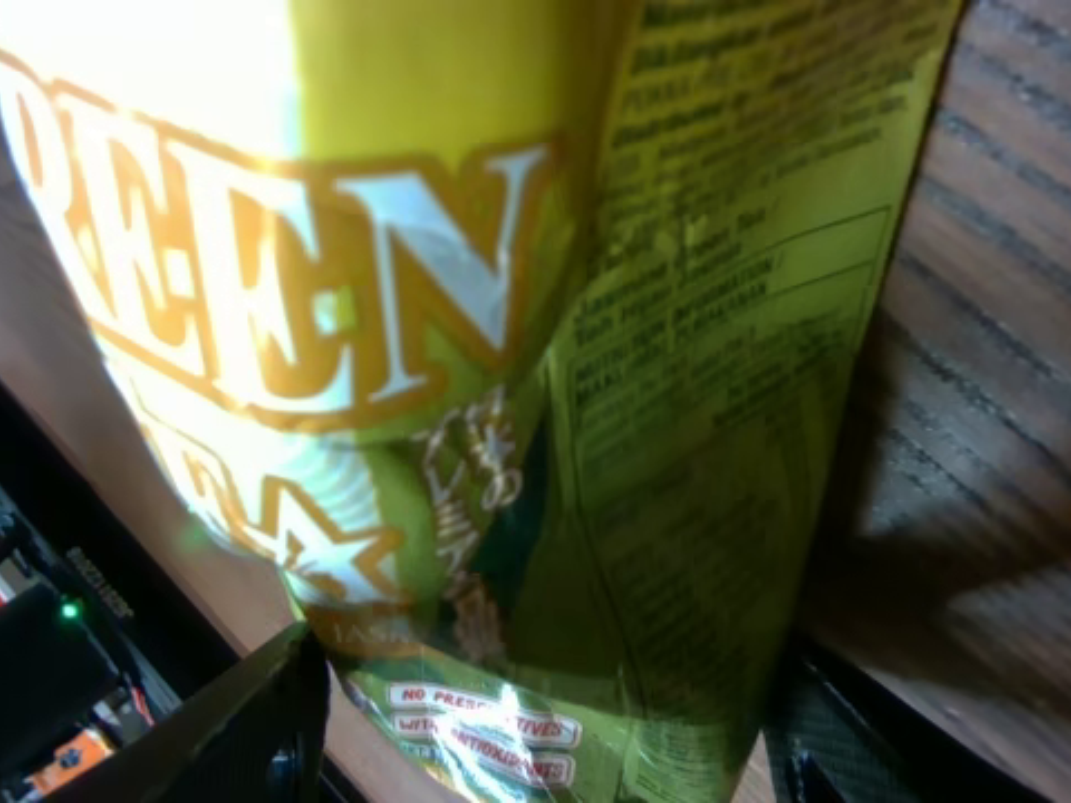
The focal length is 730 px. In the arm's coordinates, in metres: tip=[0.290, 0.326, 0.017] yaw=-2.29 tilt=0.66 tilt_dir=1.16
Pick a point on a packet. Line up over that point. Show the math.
Packet: at (469, 235)
Going straight down, the gripper lands at: (542, 663)
Offset right in the picture ≈ 0.005 m (measured parallel to the ground, though from here the point appears left of the landing spot)
Offset up in the picture ≈ 0.066 m
Picture right, in the arm's axes = (cos(yaw), sin(yaw)) = (cos(-2.29), sin(-2.29)) = (-0.659, -0.752)
Picture up, in the arm's axes = (-sin(yaw), cos(yaw)) = (0.752, -0.659)
Move = offset right × picture right + offset up × picture up = 0.005 × (-0.659, -0.752) + 0.066 × (0.752, -0.659) = (0.046, -0.047) m
Goal = tip + move = (0.290, 0.326) + (0.046, -0.047) = (0.336, 0.279) m
Length of the move = √(0.046² + (-0.047)²) = 0.066 m
Lined up to begin with (within 0.02 m)? 0.066 ≥ 0.02, so no
